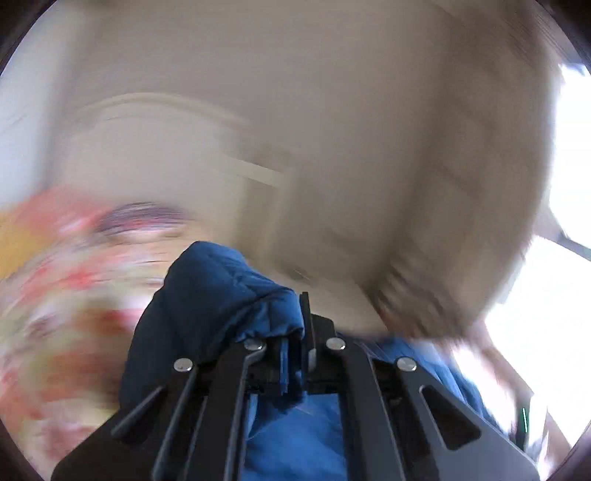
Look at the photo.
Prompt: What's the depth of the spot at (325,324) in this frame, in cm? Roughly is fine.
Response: ~10 centimetres

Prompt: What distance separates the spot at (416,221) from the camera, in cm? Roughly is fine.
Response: ~110 centimetres

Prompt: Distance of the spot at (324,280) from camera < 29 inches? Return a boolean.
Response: false

